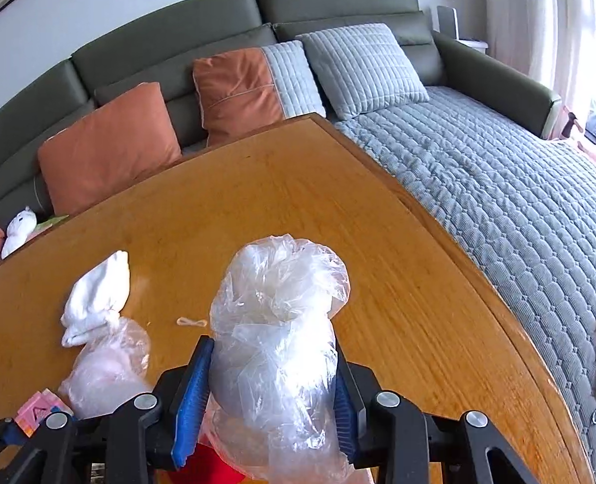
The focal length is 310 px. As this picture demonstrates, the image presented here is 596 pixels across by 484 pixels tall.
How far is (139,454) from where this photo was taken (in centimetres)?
4.7

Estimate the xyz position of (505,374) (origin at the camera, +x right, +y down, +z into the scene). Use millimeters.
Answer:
(146, 86, 161)

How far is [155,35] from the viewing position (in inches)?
35.07

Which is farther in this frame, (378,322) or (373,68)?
(373,68)

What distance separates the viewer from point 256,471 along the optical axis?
8.3 cm

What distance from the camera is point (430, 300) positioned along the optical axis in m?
0.211

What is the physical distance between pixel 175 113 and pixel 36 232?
27.61 inches

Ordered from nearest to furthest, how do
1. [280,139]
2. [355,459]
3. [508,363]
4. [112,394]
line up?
[355,459] → [112,394] → [508,363] → [280,139]

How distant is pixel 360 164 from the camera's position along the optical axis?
332 millimetres

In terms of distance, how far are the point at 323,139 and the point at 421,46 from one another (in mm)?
1181

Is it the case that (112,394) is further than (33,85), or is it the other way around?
(33,85)

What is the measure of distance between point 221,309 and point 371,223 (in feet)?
0.624

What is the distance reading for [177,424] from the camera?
0.204 feet

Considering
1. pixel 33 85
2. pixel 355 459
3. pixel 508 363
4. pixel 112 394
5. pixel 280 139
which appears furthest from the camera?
pixel 33 85

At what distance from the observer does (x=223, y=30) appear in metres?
0.968

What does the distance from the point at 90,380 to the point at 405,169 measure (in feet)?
2.510

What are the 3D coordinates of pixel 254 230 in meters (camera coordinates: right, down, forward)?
(-0.041, -0.011, 0.285)

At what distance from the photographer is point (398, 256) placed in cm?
24.2

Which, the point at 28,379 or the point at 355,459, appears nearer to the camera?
the point at 355,459

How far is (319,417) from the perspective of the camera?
3.31 inches

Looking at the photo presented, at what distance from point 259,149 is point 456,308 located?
0.994 ft

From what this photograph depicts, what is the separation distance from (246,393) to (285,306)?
33mm

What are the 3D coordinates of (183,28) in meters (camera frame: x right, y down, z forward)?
(-0.411, -0.840, 0.916)
